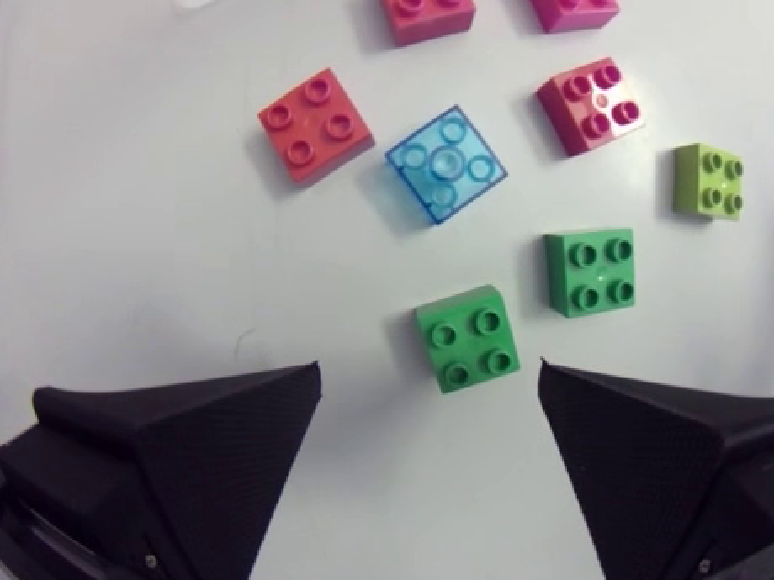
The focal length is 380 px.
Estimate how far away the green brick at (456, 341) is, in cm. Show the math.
Real size ≈ 3.0 cm
Endpoints: (428, 351), (508, 325)
Apparent size = sqrt((508 - 428)^2 + (351 - 325)^2) = 84 px
Distance from the camera = focal length * real size / apparent size = 380 * 3.0 / 84 = 13.6 cm
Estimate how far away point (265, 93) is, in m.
0.14
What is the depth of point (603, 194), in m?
0.15
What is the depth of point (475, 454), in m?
0.17
